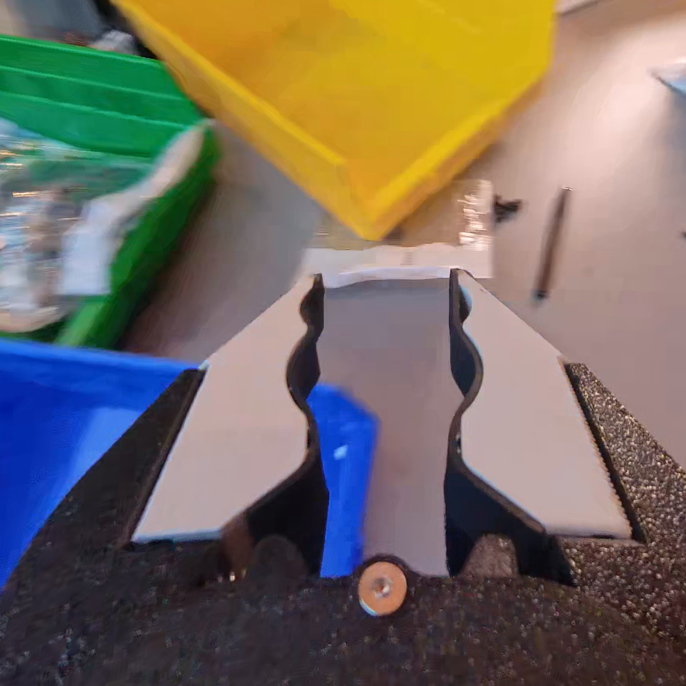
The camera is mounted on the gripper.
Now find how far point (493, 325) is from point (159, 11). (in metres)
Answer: 0.446 metres
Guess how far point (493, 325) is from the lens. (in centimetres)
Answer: 10.4 centimetres
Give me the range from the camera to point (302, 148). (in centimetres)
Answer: 26.7 centimetres
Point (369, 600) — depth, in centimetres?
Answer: 5.3 centimetres
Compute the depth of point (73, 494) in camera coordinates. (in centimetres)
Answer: 7.4 centimetres
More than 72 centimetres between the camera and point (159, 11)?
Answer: No
